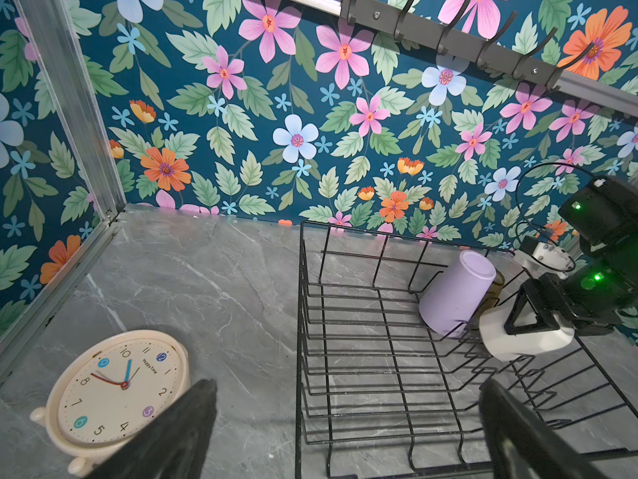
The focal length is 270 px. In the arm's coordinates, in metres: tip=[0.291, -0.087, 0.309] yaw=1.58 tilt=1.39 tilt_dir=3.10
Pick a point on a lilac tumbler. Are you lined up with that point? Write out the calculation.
Lilac tumbler: at (458, 296)
Going straight down, the gripper lands: below the picture
Offset right in the picture ~ 0.230 m
Offset up in the picture ~ 0.241 m
Picture right, in the arm's axes = (cos(yaw), sin(yaw)) = (cos(1.58), sin(1.58)) = (-0.009, 1.000)
Picture up, in the arm's axes = (-sin(yaw), cos(yaw)) = (-1.000, -0.009)
Move = offset right * picture right + offset up * picture up = 0.230 * (-0.009, 1.000) + 0.241 * (-1.000, -0.009) = (-0.243, 0.228) m
New position = tip + move = (0.291, -0.087) + (-0.243, 0.228) = (0.048, 0.141) m
Distance to move = sqrt((-0.243)**2 + 0.228**2) = 0.333 m
Lined up (within 0.02 m)? 0.333 >= 0.02, so no
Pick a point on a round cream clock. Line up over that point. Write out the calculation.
Round cream clock: at (117, 394)
Going straight down, the gripper lands: below the picture
Offset right in the picture ~ -0.192 m
Offset up in the picture ~ 0.101 m
Picture right, in the arm's axes = (cos(yaw), sin(yaw)) = (cos(1.58), sin(1.58)) = (-0.009, 1.000)
Picture up, in the arm's axes = (-sin(yaw), cos(yaw)) = (-1.000, -0.009)
Move = offset right * picture right + offset up * picture up = -0.192 * (-0.009, 1.000) + 0.101 * (-1.000, -0.009) = (-0.099, -0.193) m
New position = tip + move = (0.291, -0.087) + (-0.099, -0.193) = (0.192, -0.280) m
Distance to move = sqrt((-0.099)**2 + (-0.193)**2) = 0.217 m
Lined up before the move (within 0.02 m)? 0.217 >= 0.02, so no
